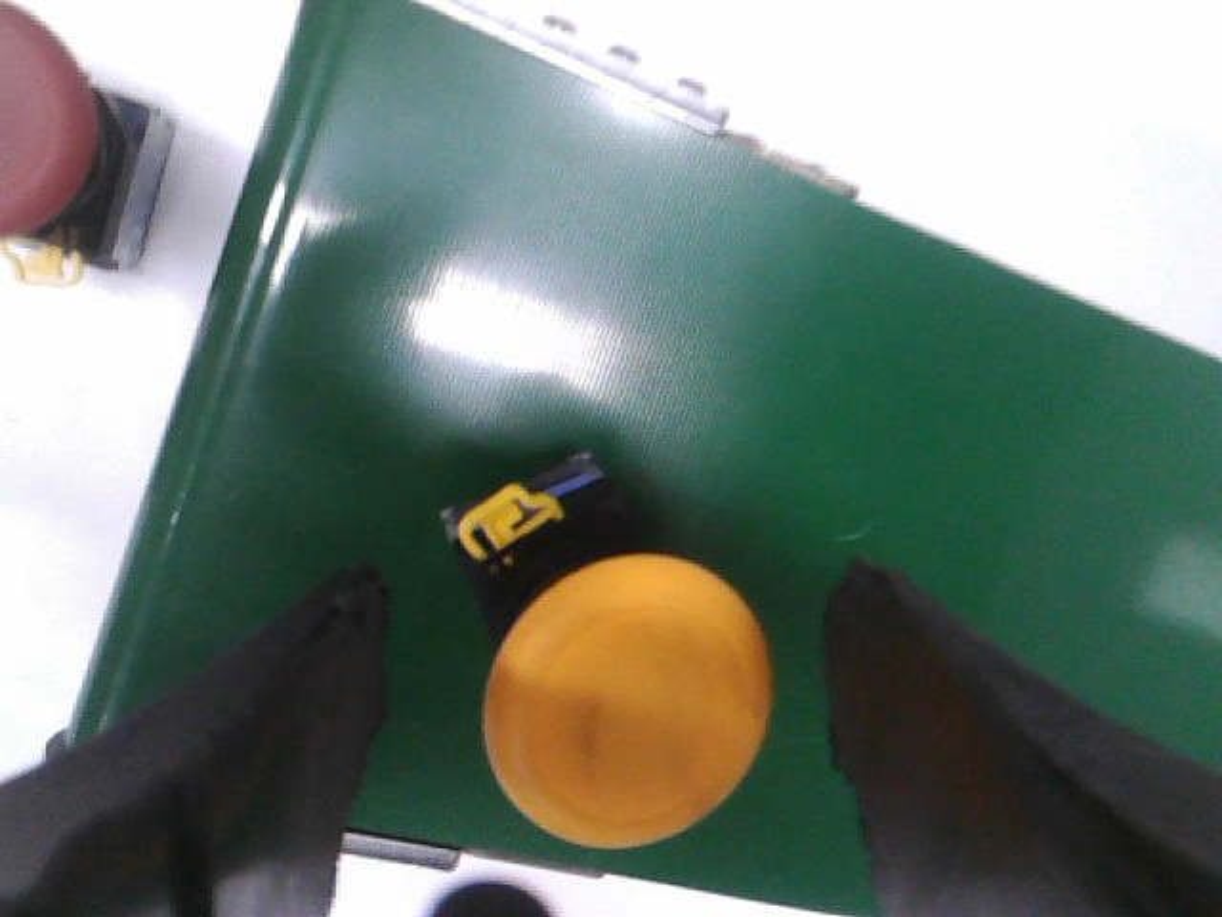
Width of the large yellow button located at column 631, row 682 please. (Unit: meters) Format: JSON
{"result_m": 0.045}
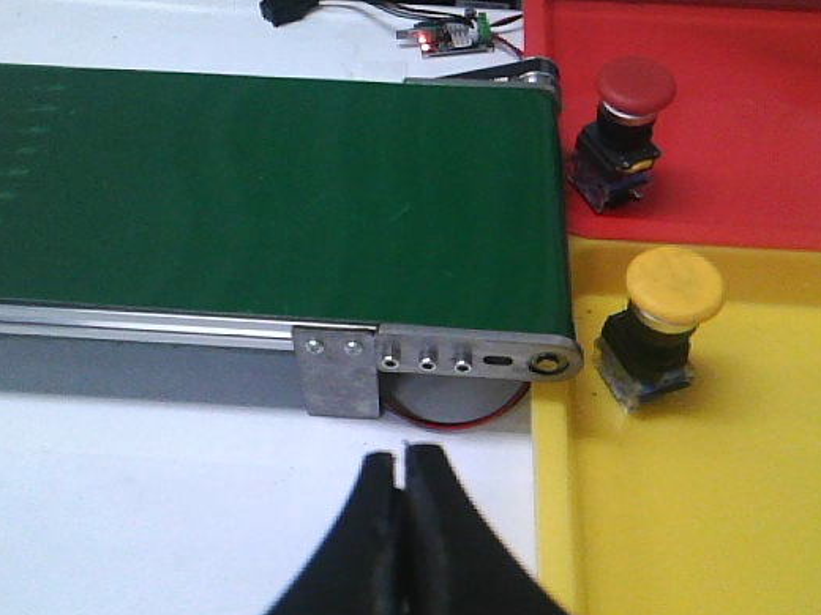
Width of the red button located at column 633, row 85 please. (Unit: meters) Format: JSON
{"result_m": 0.036}
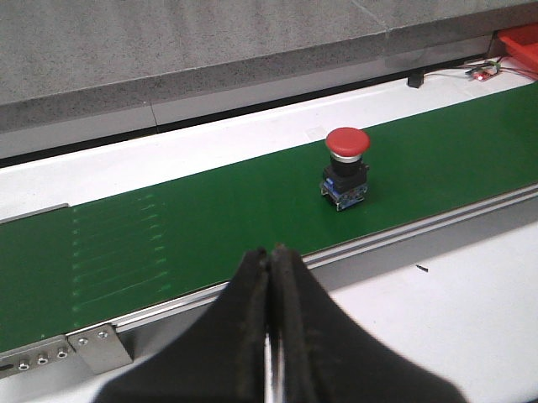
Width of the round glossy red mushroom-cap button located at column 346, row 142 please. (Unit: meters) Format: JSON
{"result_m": 0.036}
